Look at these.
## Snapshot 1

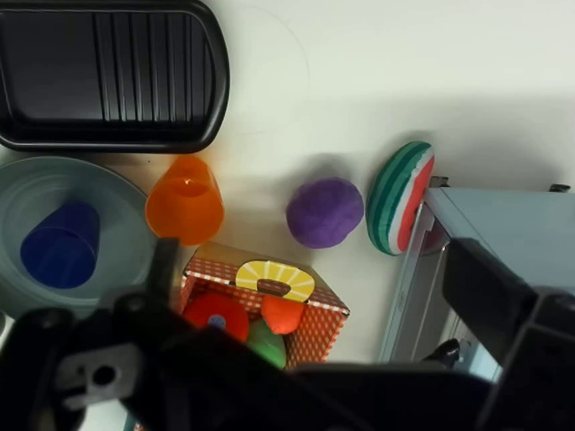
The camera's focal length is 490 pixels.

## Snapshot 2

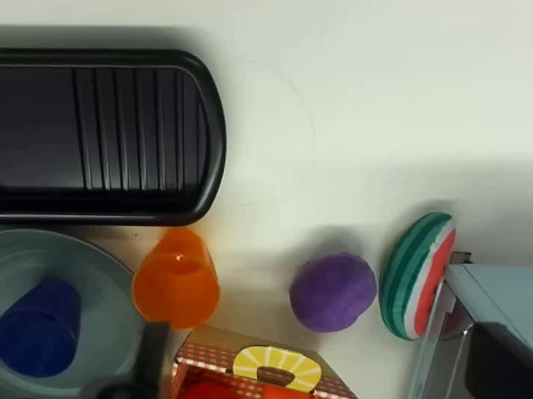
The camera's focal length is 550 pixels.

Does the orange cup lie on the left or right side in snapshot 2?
left
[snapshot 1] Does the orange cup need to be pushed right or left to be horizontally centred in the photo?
right
